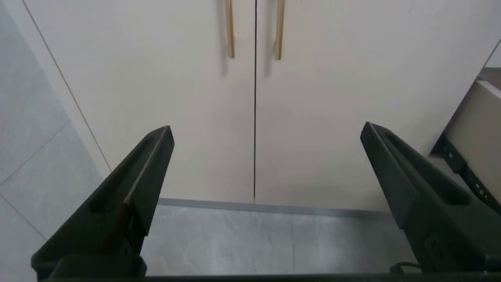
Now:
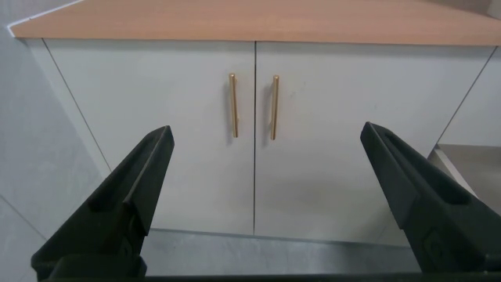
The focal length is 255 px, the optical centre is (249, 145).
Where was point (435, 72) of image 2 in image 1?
out of view
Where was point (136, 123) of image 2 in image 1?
[110, 47]
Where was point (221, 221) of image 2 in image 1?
[216, 185]
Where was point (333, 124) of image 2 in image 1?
[353, 40]
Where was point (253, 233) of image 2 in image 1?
[253, 201]
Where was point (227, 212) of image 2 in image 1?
[223, 173]
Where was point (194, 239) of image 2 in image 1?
[186, 212]
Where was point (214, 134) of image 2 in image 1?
[205, 60]
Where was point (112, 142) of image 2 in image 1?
[83, 76]
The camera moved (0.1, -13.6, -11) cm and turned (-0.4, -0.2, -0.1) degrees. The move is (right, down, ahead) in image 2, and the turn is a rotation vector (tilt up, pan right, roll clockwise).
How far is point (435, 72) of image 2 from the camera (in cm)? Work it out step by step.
In image 1: out of view, so can't triangulate
Depth: about 44.2 cm
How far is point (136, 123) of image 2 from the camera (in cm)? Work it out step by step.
In image 1: (110, 47)
Lens distortion: small
Corrected for the turn = (110, 47) rotated by (0.4, 0.2, 0.1) degrees = (111, 45)
Shift in y = 45 - 123 = -78 px
Pixels from centre = 45 - 145 = -100 px
Depth = (focal length * move down - pixels from centre * move ahead) / shift = (255 * (-13.6) - (-100) * (-11)) / (-78) = (-3468 - 1100) / (-78) = -4568 / (-78) = 58.6 cm
